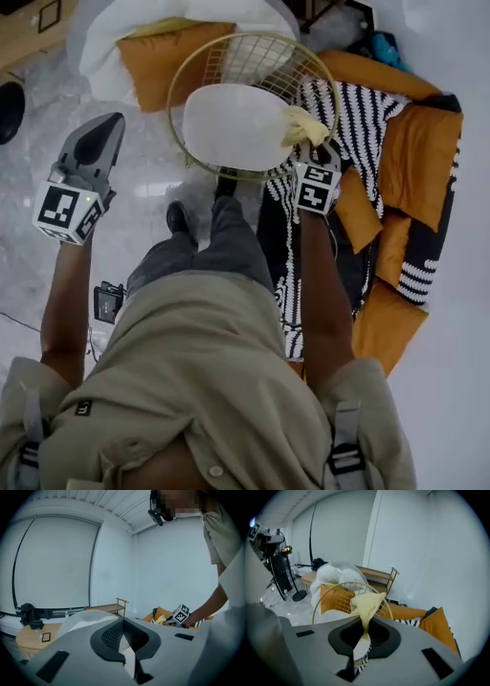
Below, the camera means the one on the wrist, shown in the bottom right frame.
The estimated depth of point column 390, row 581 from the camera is 1.06 metres.
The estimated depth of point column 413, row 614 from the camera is 0.49 metres.
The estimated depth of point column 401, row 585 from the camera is 1.08 metres.
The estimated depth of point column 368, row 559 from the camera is 0.97 metres.
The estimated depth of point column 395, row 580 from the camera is 1.06 metres.
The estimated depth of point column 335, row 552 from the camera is 1.15 metres.
